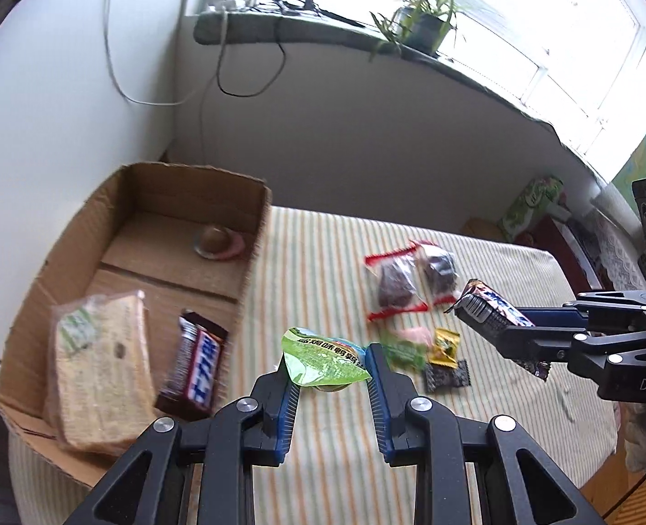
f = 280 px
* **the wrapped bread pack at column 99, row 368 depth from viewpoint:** 13 cm
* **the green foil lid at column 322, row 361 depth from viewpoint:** 9 cm
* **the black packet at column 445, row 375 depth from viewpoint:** 22 cm
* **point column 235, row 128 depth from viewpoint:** 59 cm
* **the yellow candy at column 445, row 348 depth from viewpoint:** 24 cm
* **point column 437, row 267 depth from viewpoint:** 28 cm
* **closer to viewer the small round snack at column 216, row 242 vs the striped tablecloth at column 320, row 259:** the small round snack
